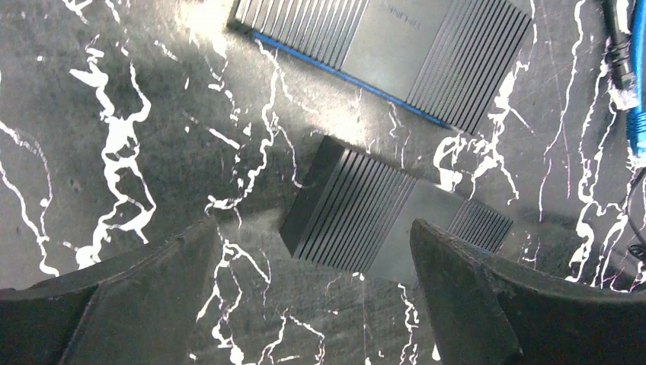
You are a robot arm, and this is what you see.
Give me the depth of pixel (359,231). Report lengths in millimeters. Format: JSON
Answer:
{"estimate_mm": 183}
For this image, determine the depth of pixel (118,232). Report lengths in millimeters. Format: JSON
Answer:
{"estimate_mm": 170}
Distance from camera to pixel (20,184): does it exceed 320 mm? Format: JSON
Answer:
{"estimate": false}
Tell me which of pixel (17,205) and pixel (524,280) is more distant from the lens. Format: JSON
Answer:
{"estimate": "pixel (17,205)"}
Based on this photo, what's the distance between pixel (337,306) and pixel (483,144) in millimeters? Format: JSON
Answer:
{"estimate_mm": 150}
What is the depth value of pixel (337,306) in millimeters? Format: JSON
Answer:
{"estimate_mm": 232}
Say how far pixel (17,205) is from pixel (20,184). Report lengths in millimeters. Format: JSON
Answer:
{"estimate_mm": 11}
Distance of pixel (524,280) relative to pixel (359,231) in millimeters? Format: JSON
Answer:
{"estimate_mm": 108}
